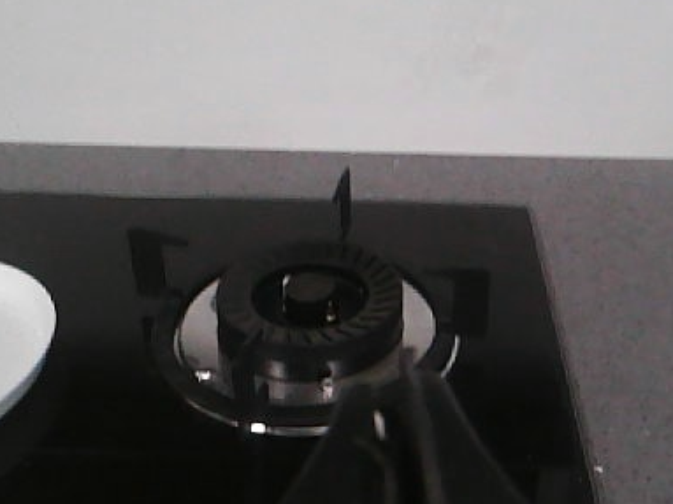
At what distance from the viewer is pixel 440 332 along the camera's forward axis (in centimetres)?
50.7

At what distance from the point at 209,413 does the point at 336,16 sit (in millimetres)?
371

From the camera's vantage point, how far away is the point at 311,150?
2.482 feet

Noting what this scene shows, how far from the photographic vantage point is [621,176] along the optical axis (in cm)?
69.4

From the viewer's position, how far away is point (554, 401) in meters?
0.459

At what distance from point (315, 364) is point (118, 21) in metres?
0.392

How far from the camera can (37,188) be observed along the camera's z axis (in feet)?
2.322

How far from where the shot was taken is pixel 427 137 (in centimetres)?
74.2

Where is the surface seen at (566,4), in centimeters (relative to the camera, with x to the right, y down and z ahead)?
(18.5, -19.9, 67.6)

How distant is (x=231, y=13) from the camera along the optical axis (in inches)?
27.53

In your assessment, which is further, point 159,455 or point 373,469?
point 159,455

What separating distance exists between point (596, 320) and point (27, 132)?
51.3cm

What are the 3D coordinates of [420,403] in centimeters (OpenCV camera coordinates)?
(1.0, 1.7, 9.7)

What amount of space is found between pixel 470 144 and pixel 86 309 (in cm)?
35.3

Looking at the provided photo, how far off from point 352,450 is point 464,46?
0.646m

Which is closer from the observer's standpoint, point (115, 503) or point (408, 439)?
point (408, 439)

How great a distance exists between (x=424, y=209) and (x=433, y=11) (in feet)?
0.553

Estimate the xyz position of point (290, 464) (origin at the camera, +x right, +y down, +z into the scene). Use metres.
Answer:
(-0.022, 0.103, 0.426)

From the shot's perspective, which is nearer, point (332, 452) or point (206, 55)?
point (332, 452)

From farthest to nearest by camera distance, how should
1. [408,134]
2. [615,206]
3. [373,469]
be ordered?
1. [408,134]
2. [615,206]
3. [373,469]

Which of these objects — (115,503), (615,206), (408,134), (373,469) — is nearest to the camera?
(373,469)

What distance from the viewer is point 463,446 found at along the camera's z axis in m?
0.088

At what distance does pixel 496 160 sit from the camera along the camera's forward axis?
729 millimetres
